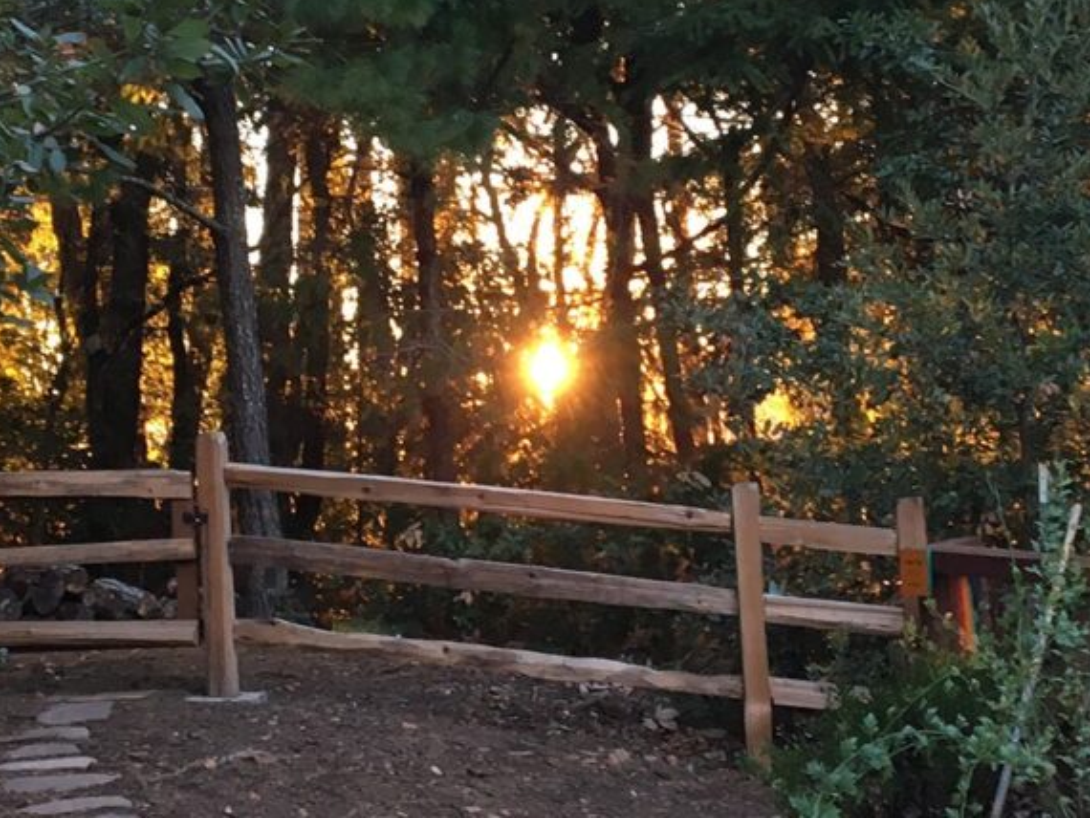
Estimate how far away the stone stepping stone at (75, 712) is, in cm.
674.6
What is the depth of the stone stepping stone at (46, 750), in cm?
613.3
